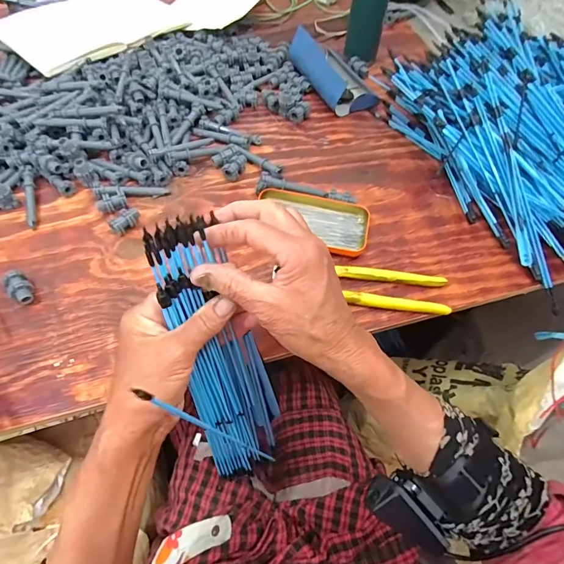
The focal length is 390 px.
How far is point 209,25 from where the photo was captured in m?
0.712

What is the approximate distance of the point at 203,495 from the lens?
1.707ft

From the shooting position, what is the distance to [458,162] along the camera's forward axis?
0.525 meters

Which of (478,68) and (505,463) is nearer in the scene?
(505,463)

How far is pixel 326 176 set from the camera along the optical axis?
0.562m

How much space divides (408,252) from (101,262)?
381 mm

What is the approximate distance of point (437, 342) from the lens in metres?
1.200

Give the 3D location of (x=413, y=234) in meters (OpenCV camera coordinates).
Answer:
(0.173, -0.062, 0.508)

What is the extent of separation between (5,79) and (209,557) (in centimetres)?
77.9

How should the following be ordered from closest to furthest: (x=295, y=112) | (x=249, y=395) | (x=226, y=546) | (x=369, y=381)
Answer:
(x=369, y=381) < (x=249, y=395) < (x=226, y=546) < (x=295, y=112)

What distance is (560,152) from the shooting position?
502 mm

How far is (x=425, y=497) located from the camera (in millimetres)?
298

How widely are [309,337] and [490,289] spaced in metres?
0.310

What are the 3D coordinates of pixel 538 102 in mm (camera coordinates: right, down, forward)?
(348, -244, 524)

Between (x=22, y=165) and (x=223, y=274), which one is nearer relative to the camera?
(x=223, y=274)

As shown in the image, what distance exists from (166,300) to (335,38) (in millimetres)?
726

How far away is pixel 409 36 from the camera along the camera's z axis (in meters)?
0.812

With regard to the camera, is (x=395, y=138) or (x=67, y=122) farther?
(x=395, y=138)

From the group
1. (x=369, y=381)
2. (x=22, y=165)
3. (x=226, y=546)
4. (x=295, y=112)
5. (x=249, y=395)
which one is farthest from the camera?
(x=295, y=112)

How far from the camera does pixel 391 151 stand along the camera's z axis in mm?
595

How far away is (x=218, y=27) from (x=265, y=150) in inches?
12.37

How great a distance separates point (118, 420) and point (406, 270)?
35.5 cm

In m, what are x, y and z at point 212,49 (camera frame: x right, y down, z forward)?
(-0.124, -0.416, 0.689)
